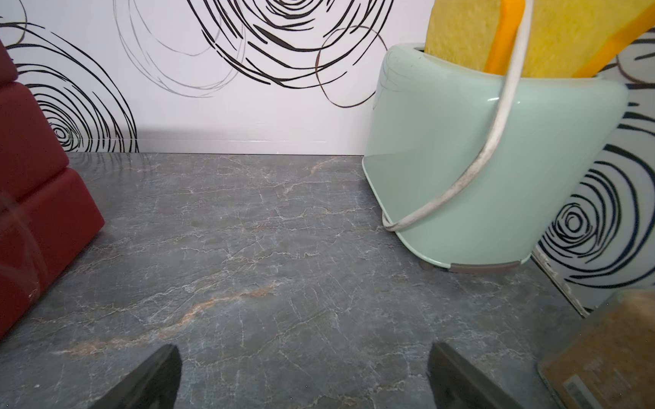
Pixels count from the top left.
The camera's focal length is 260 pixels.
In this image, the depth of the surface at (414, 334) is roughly 21.7 centimetres.
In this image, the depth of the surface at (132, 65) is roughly 41.2 centimetres.
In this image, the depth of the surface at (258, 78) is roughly 44.0 centimetres.
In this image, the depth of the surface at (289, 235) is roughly 29.8 centimetres.
